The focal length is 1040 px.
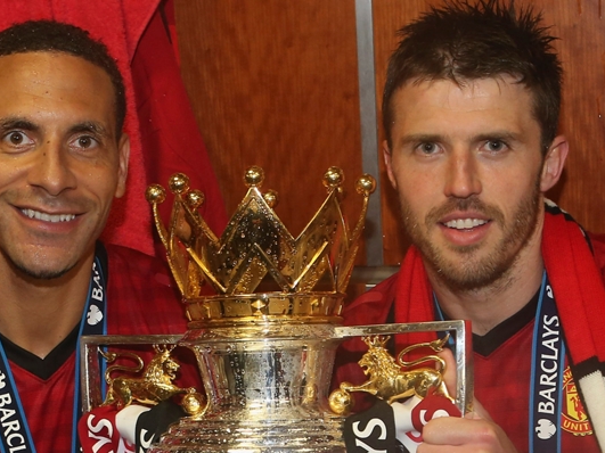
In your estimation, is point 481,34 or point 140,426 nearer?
point 140,426

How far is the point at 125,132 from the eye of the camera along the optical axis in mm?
1611

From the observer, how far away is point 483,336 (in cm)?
145

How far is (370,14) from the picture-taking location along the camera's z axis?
1720 mm

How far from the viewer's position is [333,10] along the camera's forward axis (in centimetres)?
173

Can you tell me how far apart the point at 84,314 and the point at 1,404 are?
0.18m

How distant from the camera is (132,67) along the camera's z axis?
1650 millimetres

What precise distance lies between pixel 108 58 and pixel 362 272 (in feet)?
1.88

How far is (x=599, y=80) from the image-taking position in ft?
5.41

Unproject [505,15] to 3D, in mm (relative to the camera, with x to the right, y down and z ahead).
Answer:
(277, -289, 1428)

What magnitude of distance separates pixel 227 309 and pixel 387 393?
7.4 inches

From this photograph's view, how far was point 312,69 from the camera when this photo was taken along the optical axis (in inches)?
69.0

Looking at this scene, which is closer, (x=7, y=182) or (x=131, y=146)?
(x=7, y=182)

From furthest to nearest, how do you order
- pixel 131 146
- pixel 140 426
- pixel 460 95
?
pixel 131 146 → pixel 460 95 → pixel 140 426

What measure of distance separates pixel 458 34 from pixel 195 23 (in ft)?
1.95

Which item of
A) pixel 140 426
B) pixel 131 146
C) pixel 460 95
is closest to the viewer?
pixel 140 426

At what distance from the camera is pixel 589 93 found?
5.43 feet

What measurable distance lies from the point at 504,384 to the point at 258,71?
0.71 meters

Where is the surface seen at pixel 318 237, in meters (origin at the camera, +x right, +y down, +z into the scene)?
(0.02, 0.01, 1.13)

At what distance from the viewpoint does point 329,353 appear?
110 cm

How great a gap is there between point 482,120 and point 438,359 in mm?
379

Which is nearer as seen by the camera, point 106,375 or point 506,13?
point 106,375

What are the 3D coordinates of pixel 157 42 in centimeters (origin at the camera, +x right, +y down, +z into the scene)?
(-23, -29, 166)
